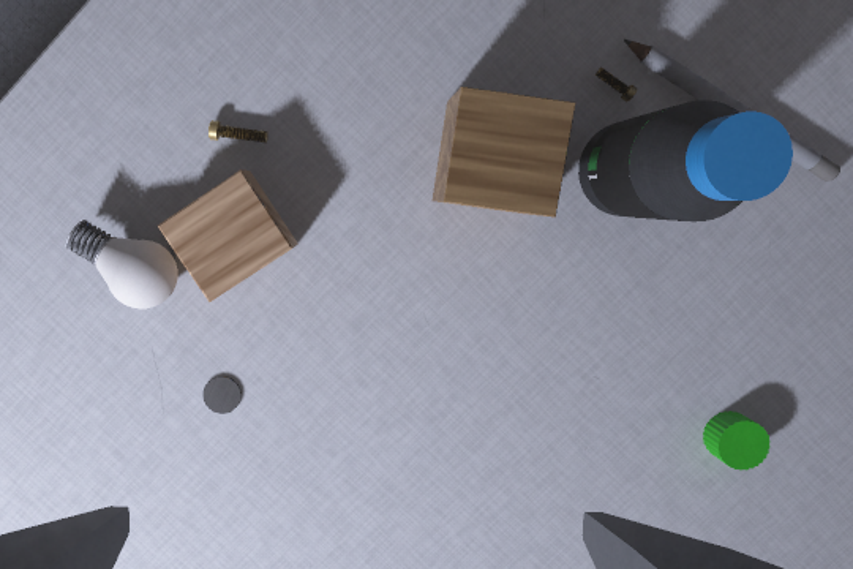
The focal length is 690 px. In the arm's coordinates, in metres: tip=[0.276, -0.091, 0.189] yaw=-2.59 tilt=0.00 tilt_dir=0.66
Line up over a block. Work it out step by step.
Block: pixel (228, 234)
Spot straight below the gripper: (357, 340)
Gap right in the image ≈ -0.060 m
Gap up in the image ≈ 0.055 m
Image right, in the arm's axes = (cos(yaw), sin(yaw)) = (cos(-2.59), sin(-2.59)) = (-0.852, -0.524)
Image up, in the arm's axes = (-sin(yaw), cos(yaw)) = (0.524, -0.852)
Move = gap right * image right + gap up * image up = -0.060 * (-0.852, -0.524) + 0.055 * (0.524, -0.852) = (0.080, -0.015) m
Target = tip + move = (0.276, -0.091) + (0.080, -0.015) = (0.356, -0.106) m
Length of the move = sqrt(0.080^2 + (-0.015)^2) = 0.081 m
Lined up before moving (within 0.02 m)? 0.081 >= 0.02, so no
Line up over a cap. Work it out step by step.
Cap: pixel (736, 440)
Spot straight below the gripper: (357, 340)
Gap right in the image ≈ 0.188 m
Gap up in the image ≈ -0.047 m
Image right, in the arm's axes = (cos(yaw), sin(yaw)) = (cos(-2.59), sin(-2.59)) = (-0.852, -0.524)
Image up, in the arm's axes = (-sin(yaw), cos(yaw)) = (0.524, -0.852)
Move = gap right * image right + gap up * image up = 0.188 * (-0.852, -0.524) + (-0.047) * (0.524, -0.852) = (-0.185, -0.058) m
Target = tip + move = (0.276, -0.091) + (-0.185, -0.058) = (0.091, -0.149) m
Length of the move = sqrt((-0.185)^2 + (-0.058)^2) = 0.194 m
Lined up before moving (within 0.02 m)? 0.194 >= 0.02, so no
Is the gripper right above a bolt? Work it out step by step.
Bolt: pixel (236, 133)
Spot straight below the gripper: (357, 340)
Gap right in the image ≈ -0.059 m
Gap up in the image ≈ 0.102 m
Image right, in the arm's axes = (cos(yaw), sin(yaw)) = (cos(-2.59), sin(-2.59)) = (-0.852, -0.524)
Image up, in the arm's axes = (-sin(yaw), cos(yaw)) = (0.524, -0.852)
Move = gap right * image right + gap up * image up = -0.059 * (-0.852, -0.524) + 0.102 * (0.524, -0.852) = (0.104, -0.056) m
Target = tip + move = (0.276, -0.091) + (0.104, -0.056) = (0.380, -0.147) m
Length of the move = sqrt(0.104^2 + (-0.056)^2) = 0.118 m
Lined up (within 0.02 m)? 0.118 >= 0.02, so no
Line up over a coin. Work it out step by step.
Coin: pixel (221, 394)
Spot straight below the gripper: (357, 340)
Gap right in the image ≈ -0.070 m
Gap up in the image ≈ -0.030 m
Image right, in the arm's axes = (cos(yaw), sin(yaw)) = (cos(-2.59), sin(-2.59)) = (-0.852, -0.524)
Image up, in the arm's axes = (-sin(yaw), cos(yaw)) = (0.524, -0.852)
Move = gap right * image right + gap up * image up = -0.070 * (-0.852, -0.524) + (-0.030) * (0.524, -0.852) = (0.044, 0.062) m
Target = tip + move = (0.276, -0.091) + (0.044, 0.062) = (0.320, -0.029) m
Length of the move = sqrt(0.044^2 + 0.062^2) = 0.076 m
Lined up before moving (within 0.02 m)? 0.076 >= 0.02, so no
